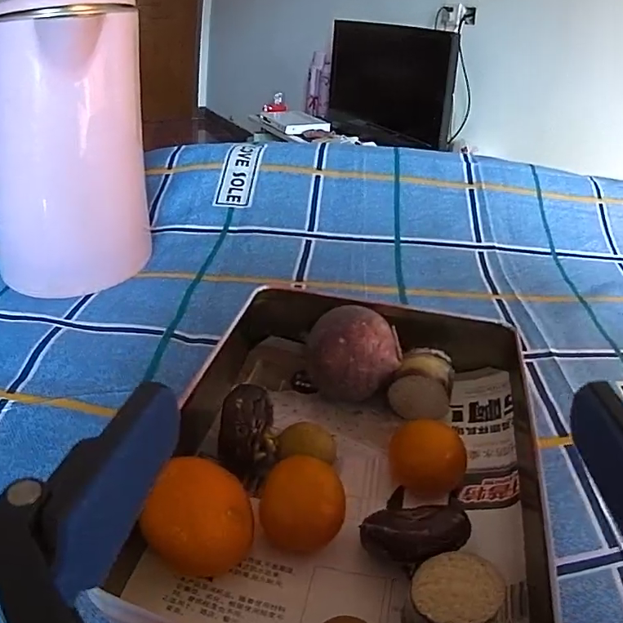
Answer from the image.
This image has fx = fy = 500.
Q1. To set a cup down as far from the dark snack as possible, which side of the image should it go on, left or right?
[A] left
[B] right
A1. A

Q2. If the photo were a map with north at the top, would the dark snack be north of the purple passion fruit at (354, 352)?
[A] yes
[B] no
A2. B

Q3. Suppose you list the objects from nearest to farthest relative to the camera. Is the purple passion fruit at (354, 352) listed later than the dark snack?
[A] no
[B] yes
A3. B

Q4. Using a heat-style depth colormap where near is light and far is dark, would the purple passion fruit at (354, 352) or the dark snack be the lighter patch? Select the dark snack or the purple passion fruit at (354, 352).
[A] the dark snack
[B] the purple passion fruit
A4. A

